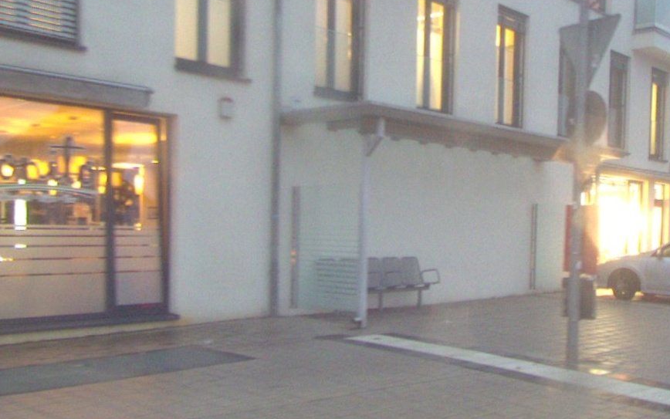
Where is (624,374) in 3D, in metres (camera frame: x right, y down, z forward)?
(2.88, 1.59, 7.46)

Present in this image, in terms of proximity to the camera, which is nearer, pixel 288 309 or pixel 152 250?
pixel 152 250

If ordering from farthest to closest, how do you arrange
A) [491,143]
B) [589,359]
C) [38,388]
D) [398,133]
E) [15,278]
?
[491,143]
[398,133]
[15,278]
[589,359]
[38,388]

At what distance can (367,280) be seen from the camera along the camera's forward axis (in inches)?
502

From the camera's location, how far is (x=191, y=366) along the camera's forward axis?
7493mm

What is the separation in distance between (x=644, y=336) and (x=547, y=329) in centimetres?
132

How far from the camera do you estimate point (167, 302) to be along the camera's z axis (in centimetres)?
1039

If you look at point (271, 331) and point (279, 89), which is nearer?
point (271, 331)

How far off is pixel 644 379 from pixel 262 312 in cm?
578

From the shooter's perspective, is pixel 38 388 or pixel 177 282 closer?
pixel 38 388

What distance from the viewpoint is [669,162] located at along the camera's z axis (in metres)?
21.6

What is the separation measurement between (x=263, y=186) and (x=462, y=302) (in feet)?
15.7

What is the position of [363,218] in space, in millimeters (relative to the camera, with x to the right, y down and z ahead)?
(472, 162, 12875)

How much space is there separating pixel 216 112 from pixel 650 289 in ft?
33.0

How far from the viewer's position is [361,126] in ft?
34.9

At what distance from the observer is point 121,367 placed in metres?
7.46

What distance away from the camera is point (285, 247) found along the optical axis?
38.3 feet

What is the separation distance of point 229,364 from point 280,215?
4361 millimetres

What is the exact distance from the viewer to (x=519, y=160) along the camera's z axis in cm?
1617

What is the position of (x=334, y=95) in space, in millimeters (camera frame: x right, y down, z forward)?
(2, -1742, 12381)

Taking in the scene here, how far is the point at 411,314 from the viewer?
39.0 feet

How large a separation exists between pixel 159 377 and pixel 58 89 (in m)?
3.85

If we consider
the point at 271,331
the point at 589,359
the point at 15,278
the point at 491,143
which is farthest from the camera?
the point at 491,143
